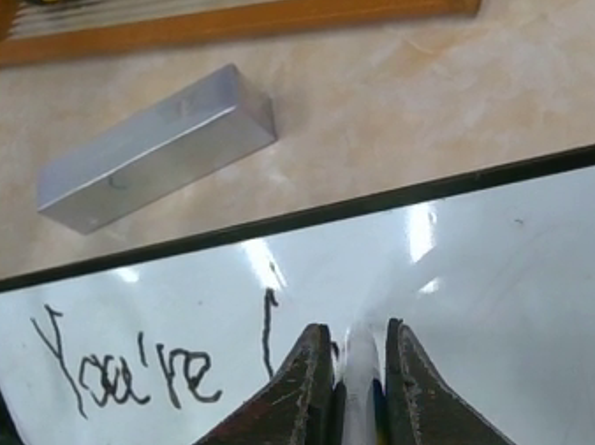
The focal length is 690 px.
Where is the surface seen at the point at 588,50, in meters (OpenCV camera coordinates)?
(0.158, -0.094, 0.360)

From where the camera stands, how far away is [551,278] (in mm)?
192

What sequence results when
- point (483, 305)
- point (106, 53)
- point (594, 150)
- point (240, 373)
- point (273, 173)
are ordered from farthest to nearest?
point (106, 53) > point (273, 173) > point (240, 373) > point (483, 305) > point (594, 150)

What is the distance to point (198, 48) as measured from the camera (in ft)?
1.76

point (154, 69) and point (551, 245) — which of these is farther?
point (154, 69)

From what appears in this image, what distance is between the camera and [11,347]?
0.30 m

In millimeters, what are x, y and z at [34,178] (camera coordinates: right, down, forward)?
(-209, -35, 583)

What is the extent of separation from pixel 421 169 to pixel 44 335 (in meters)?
0.21

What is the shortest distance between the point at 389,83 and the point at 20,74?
386 mm

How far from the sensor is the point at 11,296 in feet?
0.98

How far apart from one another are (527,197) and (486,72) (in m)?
0.22

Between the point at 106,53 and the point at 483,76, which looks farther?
the point at 106,53

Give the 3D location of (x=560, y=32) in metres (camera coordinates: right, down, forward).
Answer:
(0.147, -0.107, 0.374)

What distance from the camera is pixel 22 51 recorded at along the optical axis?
24.75 inches

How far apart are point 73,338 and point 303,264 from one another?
4.46 inches

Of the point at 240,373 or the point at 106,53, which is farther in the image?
the point at 106,53

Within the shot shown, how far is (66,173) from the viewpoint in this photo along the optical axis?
1.602 feet

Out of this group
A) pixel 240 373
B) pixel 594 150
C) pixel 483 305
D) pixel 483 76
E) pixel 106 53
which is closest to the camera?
pixel 594 150

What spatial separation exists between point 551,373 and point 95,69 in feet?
1.63

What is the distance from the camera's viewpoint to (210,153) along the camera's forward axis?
45.8cm

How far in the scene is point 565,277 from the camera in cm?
19.0

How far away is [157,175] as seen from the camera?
47.1 centimetres

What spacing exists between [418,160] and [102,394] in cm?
20.9
